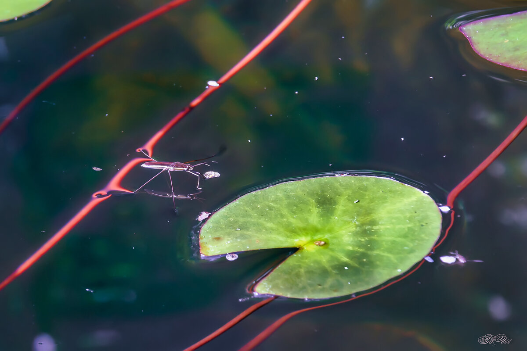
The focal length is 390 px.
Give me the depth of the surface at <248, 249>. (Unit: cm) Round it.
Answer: Depth: 9 centimetres.
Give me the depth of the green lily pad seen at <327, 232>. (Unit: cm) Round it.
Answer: Depth: 9 centimetres.
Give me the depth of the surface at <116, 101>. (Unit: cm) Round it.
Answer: Depth: 11 centimetres.
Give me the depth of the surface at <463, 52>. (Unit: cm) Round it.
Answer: Depth: 11 centimetres.
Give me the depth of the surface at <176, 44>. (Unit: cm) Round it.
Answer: Depth: 12 centimetres.
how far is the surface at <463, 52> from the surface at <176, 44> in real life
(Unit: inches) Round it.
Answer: It comes to 3 inches.
